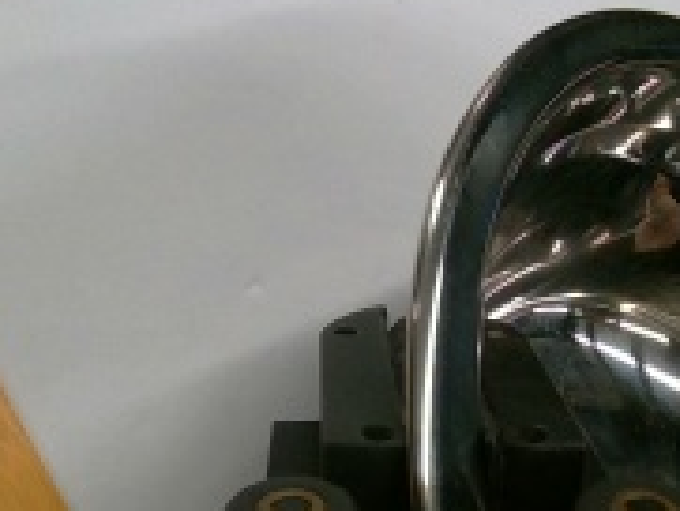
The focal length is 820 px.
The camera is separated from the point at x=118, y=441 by 0.13 m.
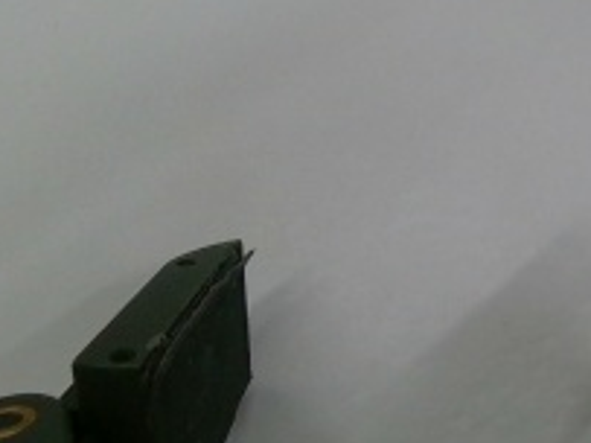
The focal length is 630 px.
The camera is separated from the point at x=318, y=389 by 0.11 m.
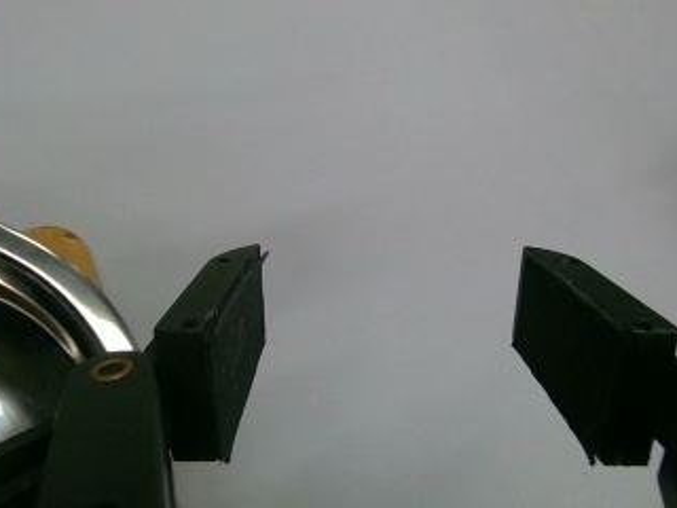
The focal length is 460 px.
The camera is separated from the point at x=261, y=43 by 0.24 m.
